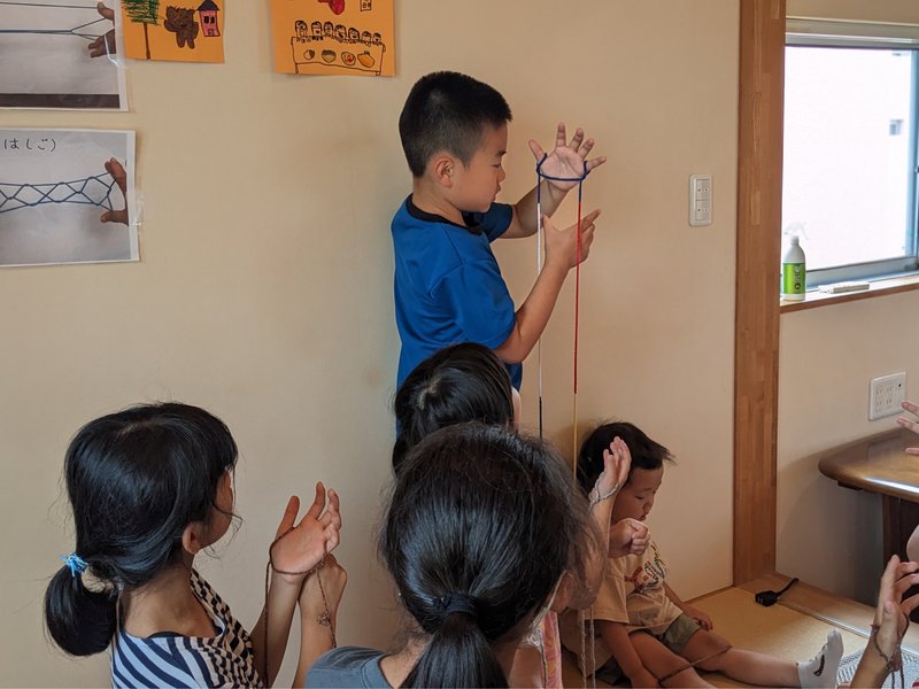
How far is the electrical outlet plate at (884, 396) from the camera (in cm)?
249.6
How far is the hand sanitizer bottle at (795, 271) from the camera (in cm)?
222.9
